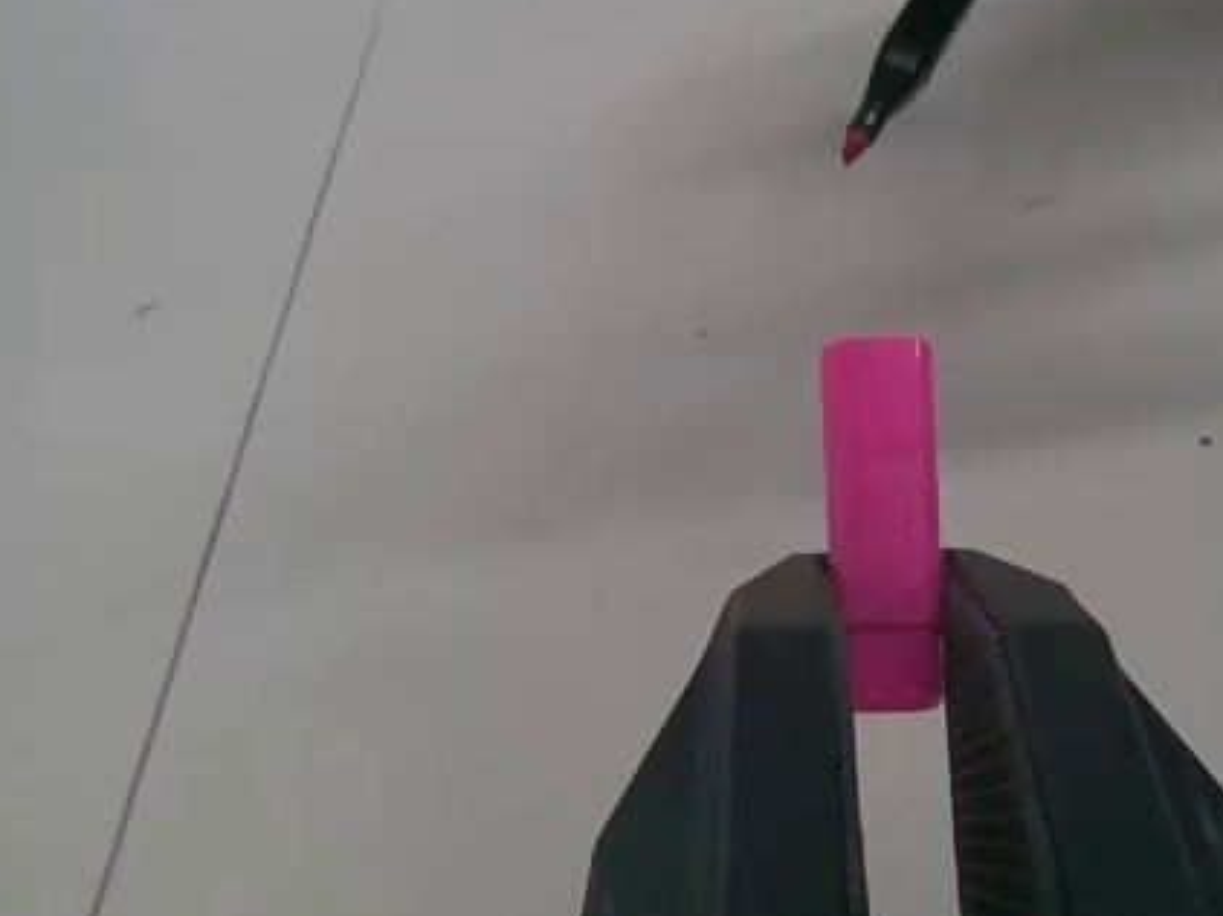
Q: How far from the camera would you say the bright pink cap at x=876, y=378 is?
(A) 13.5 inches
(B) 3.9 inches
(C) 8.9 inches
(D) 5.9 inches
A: (B)
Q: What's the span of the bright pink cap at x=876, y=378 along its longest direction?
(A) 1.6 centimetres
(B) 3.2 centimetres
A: (B)
